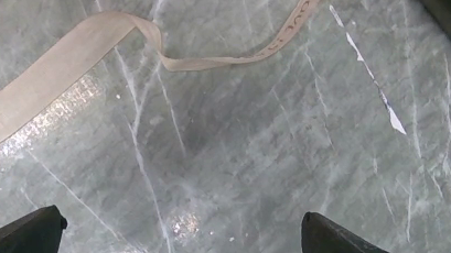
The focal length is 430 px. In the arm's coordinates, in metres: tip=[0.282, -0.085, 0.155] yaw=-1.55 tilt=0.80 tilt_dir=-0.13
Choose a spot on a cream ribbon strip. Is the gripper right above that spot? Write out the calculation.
Cream ribbon strip: at (19, 101)
Where the gripper would land: (156, 176)
Offset right in the picture ~ -0.087 m
Offset up in the picture ~ 0.049 m
Picture right, in the arm's axes = (cos(yaw), sin(yaw)) = (cos(-1.55), sin(-1.55)) = (0.021, -1.000)
Picture up, in the arm's axes = (-sin(yaw), cos(yaw)) = (1.000, 0.021)
Move = offset right * picture right + offset up * picture up = -0.087 * (0.021, -1.000) + 0.049 * (1.000, 0.021) = (0.047, 0.088) m
Target = tip + move = (0.282, -0.085) + (0.047, 0.088) = (0.329, 0.003) m
Length of the move = sqrt(0.047**2 + 0.088**2) = 0.100 m
Lined up (within 0.02 m)? 0.100 >= 0.02, so no
